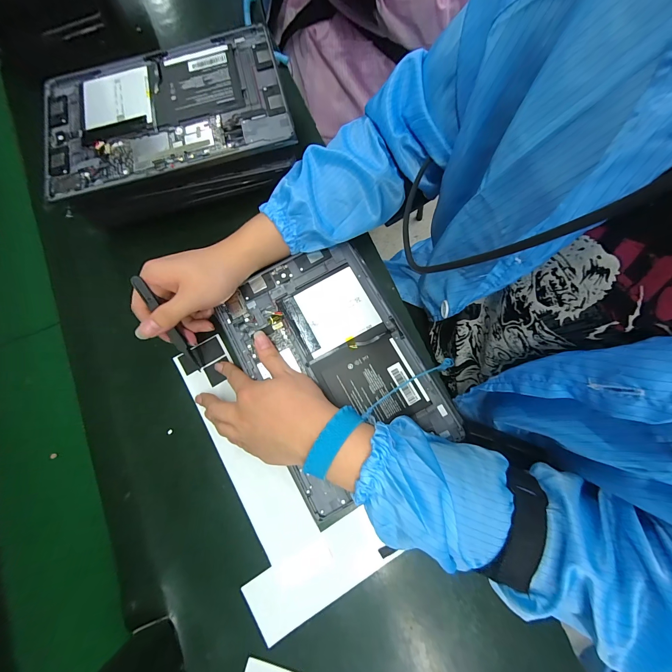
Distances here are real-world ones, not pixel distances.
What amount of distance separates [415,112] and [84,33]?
1.721ft

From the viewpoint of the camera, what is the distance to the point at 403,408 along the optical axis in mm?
294

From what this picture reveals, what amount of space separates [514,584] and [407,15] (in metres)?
0.64

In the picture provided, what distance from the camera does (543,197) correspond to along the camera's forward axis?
19.0 cm

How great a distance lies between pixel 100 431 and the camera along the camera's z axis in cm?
34.2

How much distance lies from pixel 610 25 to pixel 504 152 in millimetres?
67

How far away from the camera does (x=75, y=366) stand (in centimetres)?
36.4

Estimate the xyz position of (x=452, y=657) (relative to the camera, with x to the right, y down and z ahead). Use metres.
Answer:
(0.110, 0.304, 0.276)

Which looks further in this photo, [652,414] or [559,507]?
[559,507]

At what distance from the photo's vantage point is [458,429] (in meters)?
0.29

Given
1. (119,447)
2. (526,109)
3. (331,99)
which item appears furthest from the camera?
(331,99)

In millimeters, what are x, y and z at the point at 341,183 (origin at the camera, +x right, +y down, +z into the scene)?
(5, -157, 301)

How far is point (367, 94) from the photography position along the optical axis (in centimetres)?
56.4

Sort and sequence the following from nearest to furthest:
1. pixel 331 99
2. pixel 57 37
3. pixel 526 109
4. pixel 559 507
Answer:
pixel 526 109 < pixel 559 507 < pixel 57 37 < pixel 331 99

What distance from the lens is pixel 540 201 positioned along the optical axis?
192mm

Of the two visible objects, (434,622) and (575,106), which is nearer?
(575,106)

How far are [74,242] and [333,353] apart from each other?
33.3 centimetres

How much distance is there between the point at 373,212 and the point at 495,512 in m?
0.29

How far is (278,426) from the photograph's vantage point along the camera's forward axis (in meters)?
0.24

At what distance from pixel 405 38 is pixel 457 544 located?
2.033ft

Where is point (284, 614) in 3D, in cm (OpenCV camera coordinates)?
(-5.0, 27.3, 28.6)

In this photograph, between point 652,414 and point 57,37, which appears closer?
point 652,414

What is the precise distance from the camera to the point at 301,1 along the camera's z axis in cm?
51.6
